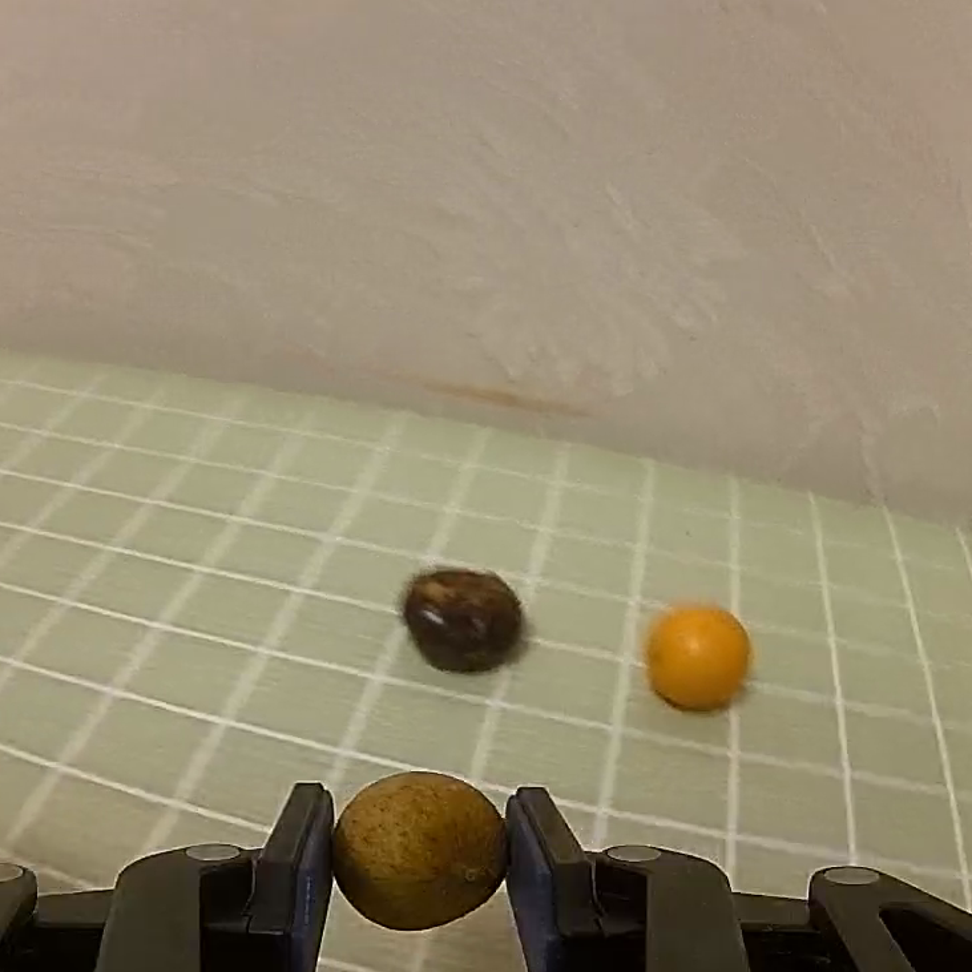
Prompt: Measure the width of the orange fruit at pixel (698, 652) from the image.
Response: 1.3 inches

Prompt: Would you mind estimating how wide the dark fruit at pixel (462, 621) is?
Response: 1.5 inches

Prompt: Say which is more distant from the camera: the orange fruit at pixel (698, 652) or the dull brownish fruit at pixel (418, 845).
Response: the orange fruit

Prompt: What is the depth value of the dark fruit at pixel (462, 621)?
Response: 12.2 inches

